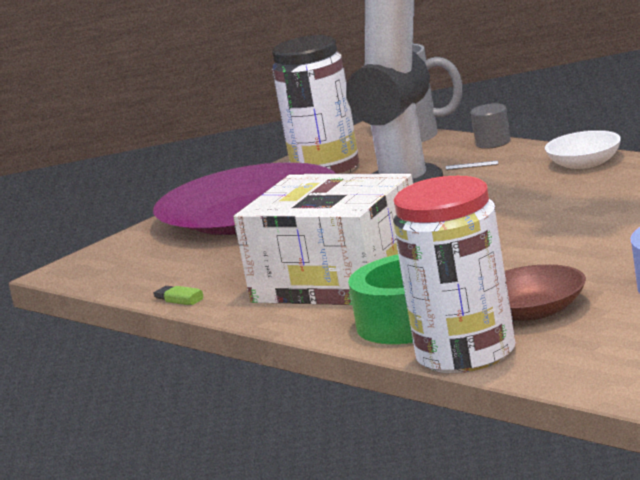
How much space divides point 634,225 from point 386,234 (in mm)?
255

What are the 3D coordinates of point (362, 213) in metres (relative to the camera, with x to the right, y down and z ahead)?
(0.040, -0.025, 2.121)

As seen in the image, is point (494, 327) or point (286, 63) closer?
point (494, 327)

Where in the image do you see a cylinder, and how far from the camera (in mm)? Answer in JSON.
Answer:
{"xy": [490, 126], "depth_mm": 2535}

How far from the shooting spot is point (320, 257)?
2151mm

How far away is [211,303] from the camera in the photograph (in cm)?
222.6

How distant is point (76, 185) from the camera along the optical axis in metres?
5.73

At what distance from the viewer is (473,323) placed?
1.94m

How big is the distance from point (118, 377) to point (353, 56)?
1.74 m

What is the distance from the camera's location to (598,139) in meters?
2.46

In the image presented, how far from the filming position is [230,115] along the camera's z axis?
5.95 m

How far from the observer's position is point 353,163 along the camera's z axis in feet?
8.35

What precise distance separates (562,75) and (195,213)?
3540 millimetres

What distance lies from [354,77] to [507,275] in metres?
0.34

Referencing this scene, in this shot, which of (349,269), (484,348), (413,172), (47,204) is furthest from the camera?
(47,204)

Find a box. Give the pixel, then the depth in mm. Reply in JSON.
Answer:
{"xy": [316, 235], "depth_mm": 2144}

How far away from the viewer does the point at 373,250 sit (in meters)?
2.14

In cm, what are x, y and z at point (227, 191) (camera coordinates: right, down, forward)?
(-10.3, -5.4, 253.0)
